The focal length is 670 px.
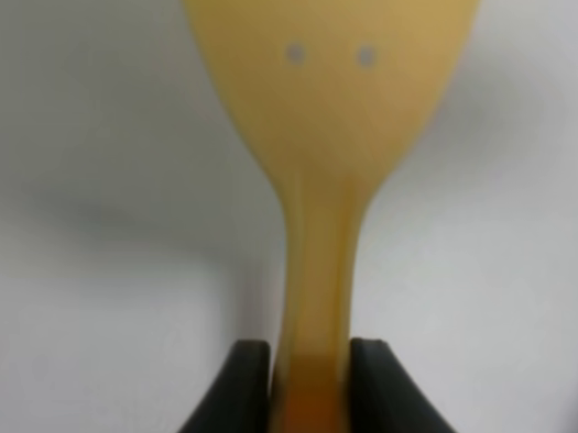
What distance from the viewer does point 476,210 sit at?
6.20 inches

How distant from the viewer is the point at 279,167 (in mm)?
116

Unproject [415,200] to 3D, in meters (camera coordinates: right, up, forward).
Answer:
(0.029, 0.004, 0.156)

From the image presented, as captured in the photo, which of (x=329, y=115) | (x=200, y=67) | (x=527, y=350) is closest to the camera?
(x=329, y=115)

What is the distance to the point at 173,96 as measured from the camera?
14.7cm

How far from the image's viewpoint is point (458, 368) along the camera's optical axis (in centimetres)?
16.7

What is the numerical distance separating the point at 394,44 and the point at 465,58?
39mm

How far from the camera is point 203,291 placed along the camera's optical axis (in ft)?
0.521

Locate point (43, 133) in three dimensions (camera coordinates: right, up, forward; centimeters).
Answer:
(-5.4, 1.8, 14.8)

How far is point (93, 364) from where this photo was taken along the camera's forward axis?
0.162 meters

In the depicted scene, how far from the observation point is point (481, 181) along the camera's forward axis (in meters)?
0.156

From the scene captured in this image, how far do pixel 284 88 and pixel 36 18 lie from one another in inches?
2.43

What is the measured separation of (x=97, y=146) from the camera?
0.149 meters

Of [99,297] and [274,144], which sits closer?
[274,144]

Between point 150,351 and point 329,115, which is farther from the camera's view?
point 150,351

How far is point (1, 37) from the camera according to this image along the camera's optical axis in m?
0.143

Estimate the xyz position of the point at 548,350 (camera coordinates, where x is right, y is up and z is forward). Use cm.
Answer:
(6.4, -3.3, 16.7)

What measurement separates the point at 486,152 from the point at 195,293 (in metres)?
0.075

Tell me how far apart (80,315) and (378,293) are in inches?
2.78

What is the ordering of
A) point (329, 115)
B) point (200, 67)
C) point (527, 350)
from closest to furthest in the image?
point (329, 115) < point (200, 67) < point (527, 350)

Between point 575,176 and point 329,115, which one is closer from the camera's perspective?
point 329,115

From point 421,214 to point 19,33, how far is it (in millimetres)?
96
